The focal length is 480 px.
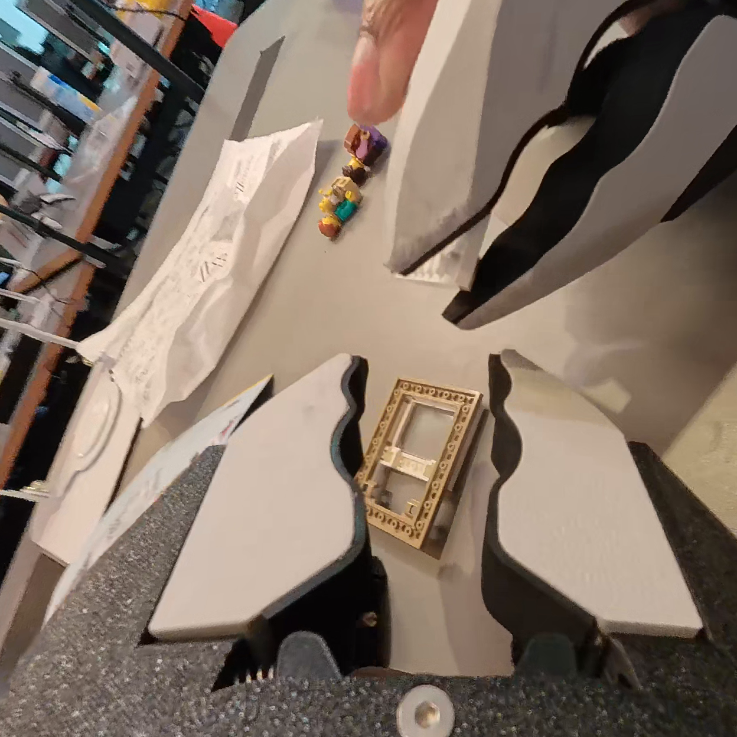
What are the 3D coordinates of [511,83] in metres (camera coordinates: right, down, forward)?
(0.026, -0.049, 0.082)

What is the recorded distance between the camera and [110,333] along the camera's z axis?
503mm

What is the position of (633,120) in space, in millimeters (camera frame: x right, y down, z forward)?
(59, -54, 100)

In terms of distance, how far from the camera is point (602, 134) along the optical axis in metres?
0.104

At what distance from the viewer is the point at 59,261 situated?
1.681 m

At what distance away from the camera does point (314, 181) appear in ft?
1.232

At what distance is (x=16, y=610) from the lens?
46.5cm

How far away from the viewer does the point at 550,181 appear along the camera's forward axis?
0.358 ft

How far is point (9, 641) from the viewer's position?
1.469 feet

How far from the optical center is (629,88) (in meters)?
0.103

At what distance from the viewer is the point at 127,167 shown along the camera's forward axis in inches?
73.48

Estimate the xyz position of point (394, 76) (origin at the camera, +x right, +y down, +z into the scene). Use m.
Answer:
(0.007, -0.060, 0.102)
